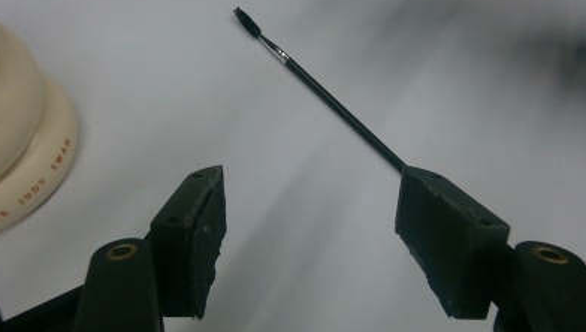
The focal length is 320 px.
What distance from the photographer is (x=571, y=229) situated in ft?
0.652

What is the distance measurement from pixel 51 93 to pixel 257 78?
11.6 cm

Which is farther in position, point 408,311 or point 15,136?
point 408,311

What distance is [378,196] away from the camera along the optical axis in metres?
0.192

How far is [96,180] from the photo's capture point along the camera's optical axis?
175 mm

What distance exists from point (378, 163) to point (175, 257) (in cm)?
15.4

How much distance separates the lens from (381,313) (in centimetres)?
16.5

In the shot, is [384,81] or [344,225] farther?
[384,81]

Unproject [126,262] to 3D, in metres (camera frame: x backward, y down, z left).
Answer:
(-0.062, 0.019, 0.033)

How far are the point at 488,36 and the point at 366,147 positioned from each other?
15.1 cm

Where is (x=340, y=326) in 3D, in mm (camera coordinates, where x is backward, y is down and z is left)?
(-160, 80, -23)

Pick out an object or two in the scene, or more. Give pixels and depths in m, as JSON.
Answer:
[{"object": "brush", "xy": [326, 94], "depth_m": 0.213}, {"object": "holder", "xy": [12, 139], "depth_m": 0.128}]

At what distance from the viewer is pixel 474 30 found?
260 mm

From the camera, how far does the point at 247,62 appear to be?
22.0 centimetres

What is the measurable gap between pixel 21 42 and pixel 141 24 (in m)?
0.094

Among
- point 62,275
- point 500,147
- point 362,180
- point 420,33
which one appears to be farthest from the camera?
point 420,33

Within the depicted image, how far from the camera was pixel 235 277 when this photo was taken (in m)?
0.163

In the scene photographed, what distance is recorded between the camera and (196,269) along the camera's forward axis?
71 mm
